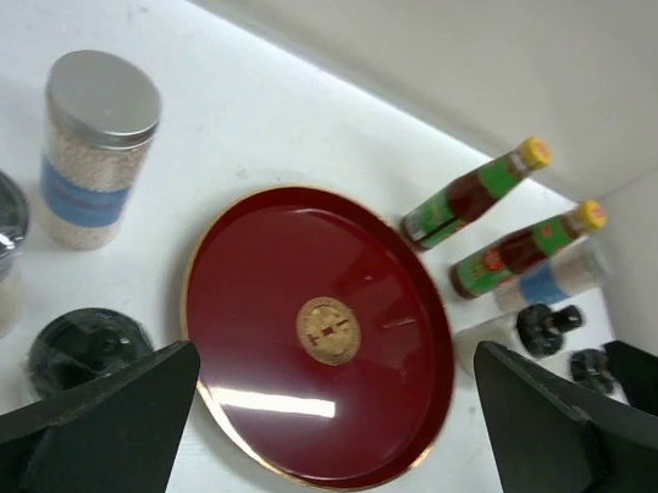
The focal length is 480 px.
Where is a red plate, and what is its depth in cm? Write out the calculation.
Position in the image: (314, 317)
Endpoints: (281, 188), (356, 488)
Size in pixels = √((356 - 281)² + (488 - 188)²) = 309 px
True size ≈ 29.3 cm
Depth = focal length × true size / size in pixels = 480 × 29.3 / 309 = 45.5 cm
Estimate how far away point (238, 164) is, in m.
0.48
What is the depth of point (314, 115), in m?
0.58
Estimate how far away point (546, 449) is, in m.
0.10
